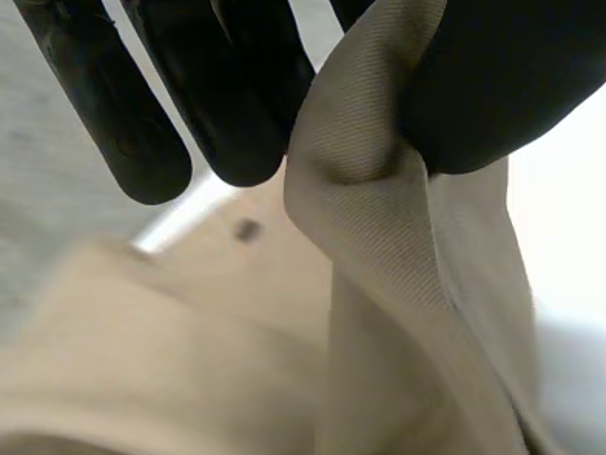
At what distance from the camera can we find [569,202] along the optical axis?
0.763 ft

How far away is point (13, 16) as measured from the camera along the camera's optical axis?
1.885ft

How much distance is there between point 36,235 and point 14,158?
77mm

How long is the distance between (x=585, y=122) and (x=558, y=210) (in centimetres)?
6.5

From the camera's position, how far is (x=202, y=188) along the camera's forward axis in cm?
64.1

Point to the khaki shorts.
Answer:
(131, 435)

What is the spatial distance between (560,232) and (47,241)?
509 mm

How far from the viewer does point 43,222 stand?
0.594 meters

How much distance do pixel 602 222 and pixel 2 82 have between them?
0.547 m

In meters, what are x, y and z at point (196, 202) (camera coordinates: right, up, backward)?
(-0.107, 0.025, -0.611)

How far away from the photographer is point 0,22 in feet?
1.866

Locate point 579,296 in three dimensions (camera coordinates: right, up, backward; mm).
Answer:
(90, -22, -195)

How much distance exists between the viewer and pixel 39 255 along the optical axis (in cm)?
59.3

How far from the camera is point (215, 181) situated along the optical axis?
24.90 inches

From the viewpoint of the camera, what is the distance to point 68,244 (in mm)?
607
